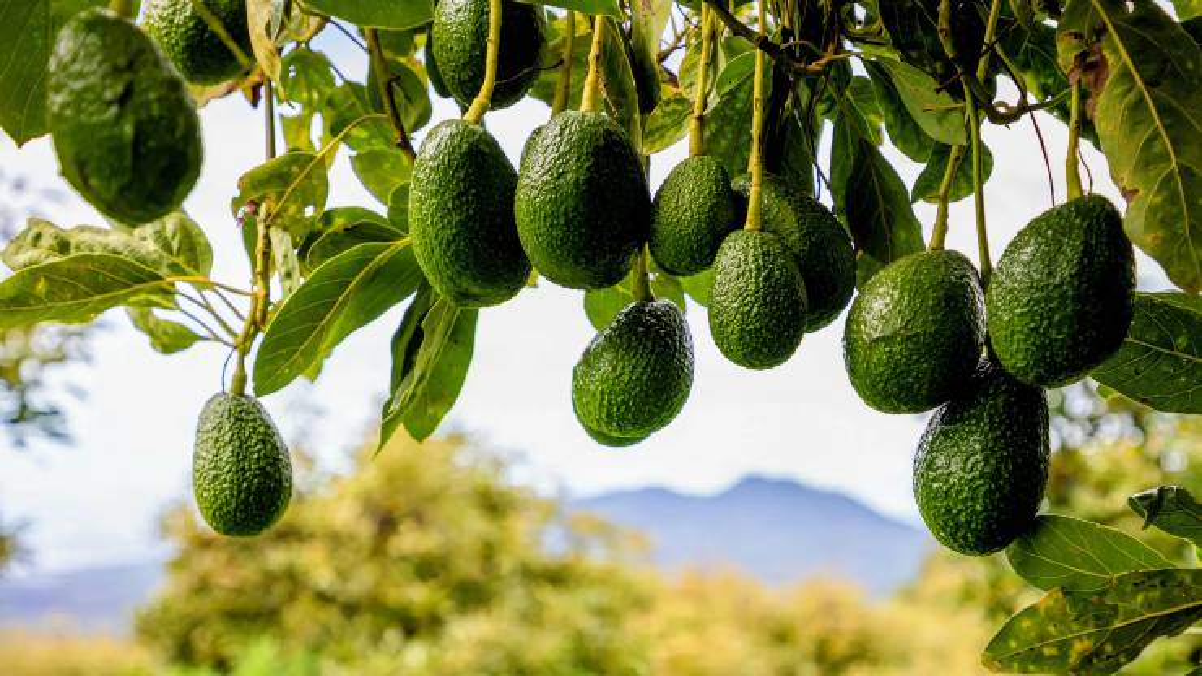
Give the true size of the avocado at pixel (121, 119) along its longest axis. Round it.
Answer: 0.10 m
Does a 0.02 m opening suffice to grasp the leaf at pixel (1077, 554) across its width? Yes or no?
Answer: no
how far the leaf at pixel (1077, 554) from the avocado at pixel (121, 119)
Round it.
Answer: 0.62 m
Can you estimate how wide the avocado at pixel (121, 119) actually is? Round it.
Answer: 0.06 m
